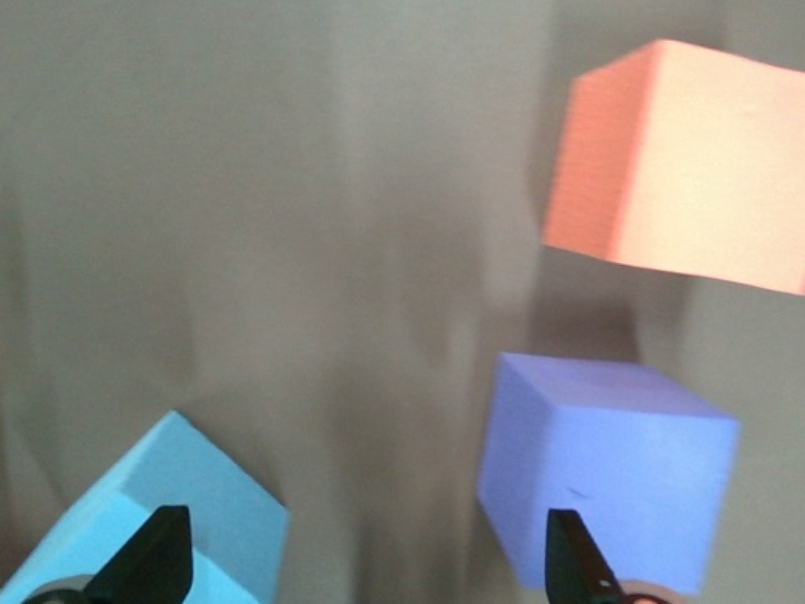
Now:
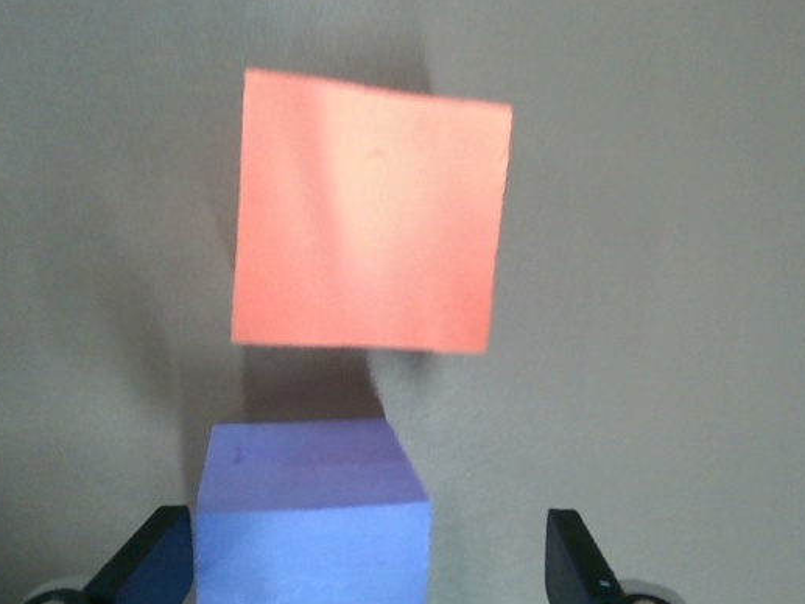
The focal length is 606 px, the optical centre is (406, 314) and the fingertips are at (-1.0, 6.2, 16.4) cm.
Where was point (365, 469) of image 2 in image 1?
[660, 396]
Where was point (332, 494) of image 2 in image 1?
[649, 404]
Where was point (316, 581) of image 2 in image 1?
[633, 476]
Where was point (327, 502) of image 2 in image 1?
[650, 409]
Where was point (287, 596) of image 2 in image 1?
[607, 486]
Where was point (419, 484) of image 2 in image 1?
[718, 410]
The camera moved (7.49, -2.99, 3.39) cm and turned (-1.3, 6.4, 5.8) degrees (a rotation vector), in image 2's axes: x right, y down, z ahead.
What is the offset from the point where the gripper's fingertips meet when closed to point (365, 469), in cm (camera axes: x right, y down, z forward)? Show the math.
Match in image 1: (660, 396)
Lens distortion: small
Corrected for the turn = (660, 396) rotated by (1.3, -6.4, -5.8) degrees = (589, 357)
Disparity in x = 589 − 365 = 224 px
Pixels from centre = 589 − 406 = 183 px
Depth = (focal length × move right − pixels from centre × move ahead) / disparity = (606 × 7.49 − 183 × 3.39) / 224 = (4538.94 − 620.37) / 224 = 3918.57 / 224 = 17.5 cm
Right of the camera = (x − centre x) × depth / focal length = (365 − 406) × 17.5 / 606 = -1.2 cm
Down from the camera = (y − centre y) × depth / focal length = (469 − 314) × 17.5 / 606 = 4.5 cm
Offset = (right, down, depth) − fingertips = (-1.2, 4.5, 17.5) − (-1.0, 6.2, 16.4) = (-0.2, -1.7, 1.1) cm
Would closing now pinch that exact spot? maybe
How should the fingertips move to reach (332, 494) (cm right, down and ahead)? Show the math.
Match in image 1: (649, 404)
Lens distortion: small
Corrected for the turn = (649, 404) rotated by (1.3, -6.4, -5.8) degrees = (580, 366)
Disparity in x = 580 − 332 = 248 px
Pixels from centre = 580 − 406 = 174 px
Depth = (focal length × move right − pixels from centre × move ahead) / disparity = (606 × 7.49 − 174 × 3.39) / 248 = (4538.94 − 589.86) / 248 = 3949.08 / 248 = 15.9 cm
Right of the camera = (x − centre x) × depth / focal length = (332 − 406) × 15.9 / 606 = -1.9 cm
Down from the camera = (y − centre y) × depth / focal length = (494 − 314) × 15.9 / 606 = 4.7 cm
Offset = (right, down, depth) − fingertips = (-1.9, 4.7, 15.9) − (-1.0, 6.2, 16.4) = (-0.9, -1.5, -0.5) cm
Would closing now pinch that exact spot? maybe
